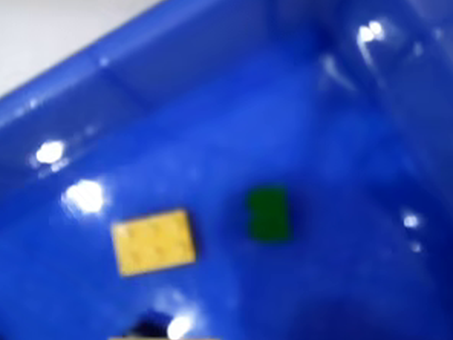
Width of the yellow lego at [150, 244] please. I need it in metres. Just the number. 0.016
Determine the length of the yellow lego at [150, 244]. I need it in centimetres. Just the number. 2.5
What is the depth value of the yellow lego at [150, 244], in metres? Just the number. 0.166
